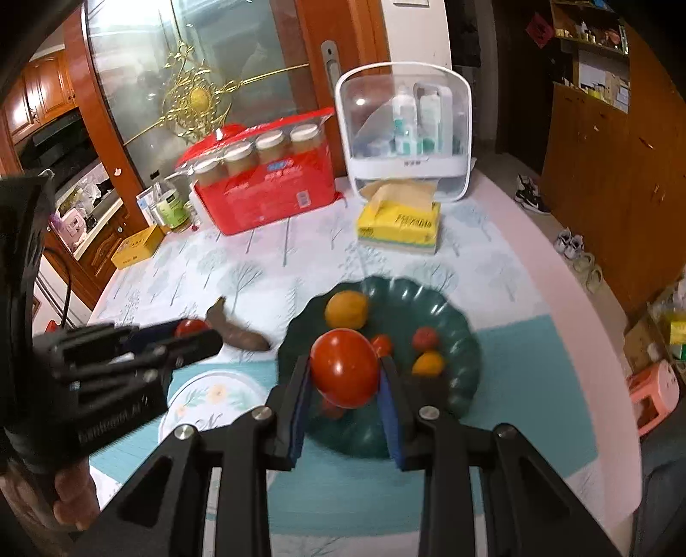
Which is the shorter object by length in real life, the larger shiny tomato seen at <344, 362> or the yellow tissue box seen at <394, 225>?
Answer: The larger shiny tomato.
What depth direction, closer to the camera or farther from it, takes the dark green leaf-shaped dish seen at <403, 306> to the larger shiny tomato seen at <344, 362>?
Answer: Closer.
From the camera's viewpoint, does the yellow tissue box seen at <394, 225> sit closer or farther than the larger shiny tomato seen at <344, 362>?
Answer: Farther.
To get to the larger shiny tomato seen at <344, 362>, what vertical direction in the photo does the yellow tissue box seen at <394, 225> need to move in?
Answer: Down.
